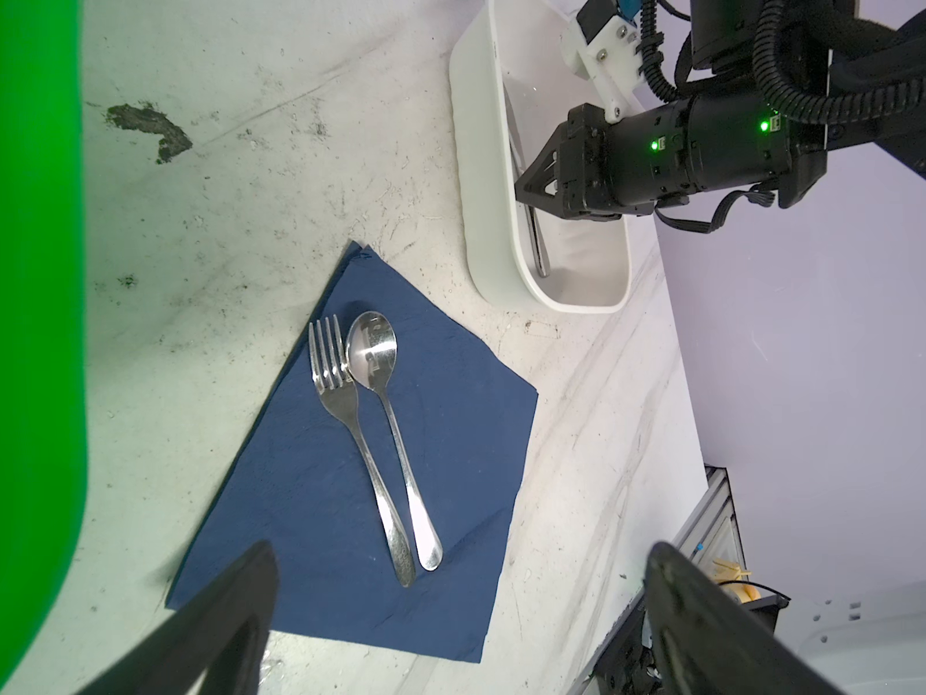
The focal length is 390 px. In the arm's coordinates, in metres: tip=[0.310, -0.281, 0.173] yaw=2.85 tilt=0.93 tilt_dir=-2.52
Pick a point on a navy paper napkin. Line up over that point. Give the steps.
Navy paper napkin: pixel (297, 498)
Where the gripper would land: (279, 498)
Error right in the image ≈ 0.009 m
Error up in the image ≈ -0.001 m
Image right, in the arm's axes = (cos(yaw), sin(yaw)) = (cos(2.85), sin(2.85)) = (-0.958, 0.287)
Image up, in the arm's axes = (-sin(yaw), cos(yaw)) = (-0.287, -0.958)
Move = error right · image right + error up · image up = 0.009 · (-0.958, 0.287) + (-0.001) · (-0.287, -0.958) = (-0.008, 0.004) m
New position = tip + move = (0.310, -0.281) + (-0.008, 0.004) = (0.302, -0.277) m
Distance to move = √((-0.008)² + 0.004²) = 0.009 m
Already lined up (within 0.02 m)? 0.009 < 0.02, so yes
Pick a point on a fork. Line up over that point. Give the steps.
Fork: pixel (335, 384)
Where the gripper would land: (279, 498)
Error right in the image ≈ 0.024 m
Error up in the image ≈ 0.058 m
Image right, in the arm's axes = (cos(yaw), sin(yaw)) = (cos(2.85), sin(2.85)) = (-0.958, 0.287)
Image up, in the arm's axes = (-sin(yaw), cos(yaw)) = (-0.287, -0.958)
Move = error right · image right + error up · image up = 0.024 · (-0.958, 0.287) + 0.058 · (-0.287, -0.958) = (-0.040, -0.049) m
New position = tip + move = (0.310, -0.281) + (-0.040, -0.049) = (0.270, -0.330) m
Distance to move = √((-0.040)² + (-0.049)²) = 0.063 m
Already lined up (within 0.02 m)? 0.063 ≥ 0.02, so no
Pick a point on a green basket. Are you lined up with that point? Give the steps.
Green basket: pixel (3, 430)
Where the gripper would land: (279, 498)
Error right in the image ≈ -0.089 m
Error up in the image ≈ 0.031 m
Image right, in the arm's axes = (cos(yaw), sin(yaw)) = (cos(2.85), sin(2.85)) = (-0.958, 0.287)
Image up, in the arm's axes = (-sin(yaw), cos(yaw)) = (-0.287, -0.958)
Move = error right · image right + error up · image up = -0.089 · (-0.958, 0.287) + 0.031 · (-0.287, -0.958) = (0.076, -0.055) m
New position = tip + move = (0.310, -0.281) + (0.076, -0.055) = (0.386, -0.336) m
Distance to move = √(0.076² + (-0.055)²) = 0.094 m
Lined up (within 0.02 m)? 0.094 ≥ 0.02, so no
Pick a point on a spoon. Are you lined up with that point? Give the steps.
Spoon: pixel (370, 343)
Where the gripper would land: (279, 498)
Error right in the image ≈ 0.039 m
Error up in the image ≈ 0.082 m
Image right, in the arm's axes = (cos(yaw), sin(yaw)) = (cos(2.85), sin(2.85)) = (-0.958, 0.287)
Image up, in the arm's axes = (-sin(yaw), cos(yaw)) = (-0.287, -0.958)
Move = error right · image right + error up · image up = 0.039 · (-0.958, 0.287) + 0.082 · (-0.287, -0.958) = (-0.061, -0.067) m
New position = tip + move = (0.310, -0.281) + (-0.061, -0.067) = (0.249, -0.348) m
Distance to move = √((-0.061)² + (-0.067)²) = 0.091 m
Lined up (within 0.02 m)? 0.091 ≥ 0.02, so no
